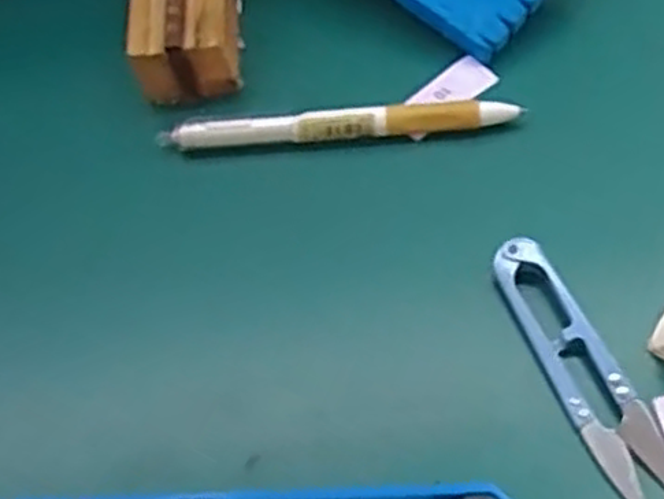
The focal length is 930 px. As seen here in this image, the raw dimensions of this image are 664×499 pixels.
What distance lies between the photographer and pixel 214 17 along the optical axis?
0.382 metres

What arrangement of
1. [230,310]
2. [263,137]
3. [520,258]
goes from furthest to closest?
1. [230,310]
2. [263,137]
3. [520,258]

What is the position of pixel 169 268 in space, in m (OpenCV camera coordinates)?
(-0.140, 0.016, 0.824)

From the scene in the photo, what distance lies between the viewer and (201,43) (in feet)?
1.231

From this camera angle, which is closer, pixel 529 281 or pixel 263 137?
pixel 529 281

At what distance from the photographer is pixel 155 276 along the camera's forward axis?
2.694ft

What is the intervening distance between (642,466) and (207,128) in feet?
0.678

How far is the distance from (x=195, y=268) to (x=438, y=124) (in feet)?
1.633

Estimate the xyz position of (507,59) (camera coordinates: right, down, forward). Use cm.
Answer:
(7.4, -8.0, 38.7)

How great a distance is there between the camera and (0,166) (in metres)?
0.599

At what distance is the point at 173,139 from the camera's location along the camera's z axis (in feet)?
1.227

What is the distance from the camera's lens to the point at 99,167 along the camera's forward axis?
0.672 meters

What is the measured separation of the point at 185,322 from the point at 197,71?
0.516 metres

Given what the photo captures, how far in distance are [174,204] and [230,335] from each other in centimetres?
19.2

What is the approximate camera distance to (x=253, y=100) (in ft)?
1.340

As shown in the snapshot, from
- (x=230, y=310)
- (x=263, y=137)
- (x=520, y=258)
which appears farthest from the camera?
(x=230, y=310)

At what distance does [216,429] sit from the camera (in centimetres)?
98.8

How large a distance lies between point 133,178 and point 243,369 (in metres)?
0.297

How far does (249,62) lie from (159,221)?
377 mm

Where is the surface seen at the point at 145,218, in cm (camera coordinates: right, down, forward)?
(-14.7, -2.5, 75.5)

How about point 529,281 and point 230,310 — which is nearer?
point 529,281

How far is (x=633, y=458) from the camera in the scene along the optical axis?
0.957 feet
